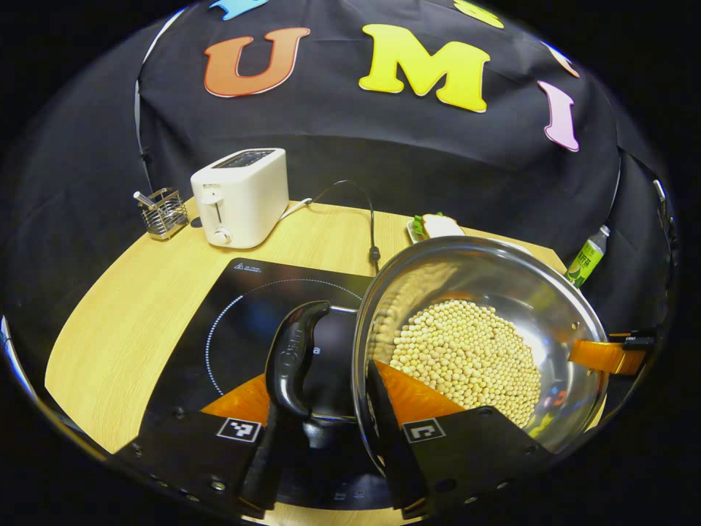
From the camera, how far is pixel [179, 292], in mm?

It's 293 millimetres away.

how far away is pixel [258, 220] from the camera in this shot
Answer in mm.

It's 374 millimetres away.

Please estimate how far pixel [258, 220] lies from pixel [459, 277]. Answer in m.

Somewhere around 0.325 metres.

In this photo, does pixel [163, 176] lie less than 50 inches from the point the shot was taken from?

yep

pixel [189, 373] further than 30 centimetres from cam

nope

